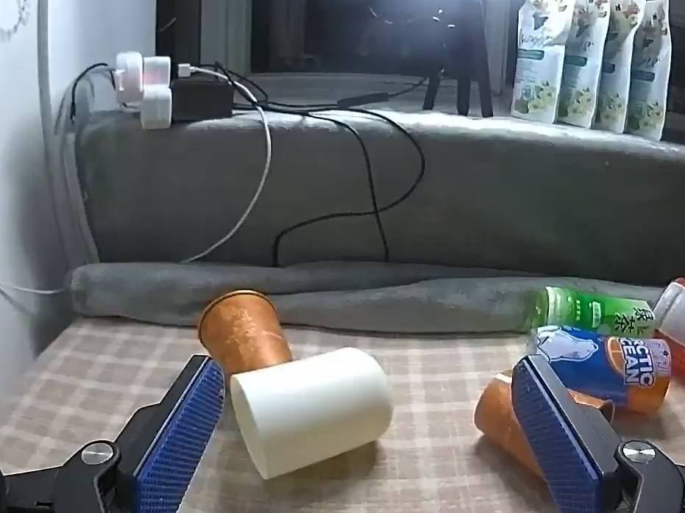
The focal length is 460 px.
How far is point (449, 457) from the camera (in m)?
0.301
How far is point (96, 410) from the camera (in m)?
0.308
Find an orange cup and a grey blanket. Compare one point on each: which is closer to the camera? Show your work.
Orange cup: pixel (239, 330), depth ≈ 33.6 cm
Grey blanket: pixel (346, 297), depth ≈ 44.1 cm
Depths: 33.6 < 44.1
Closer to the camera: orange cup
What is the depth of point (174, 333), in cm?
41.8
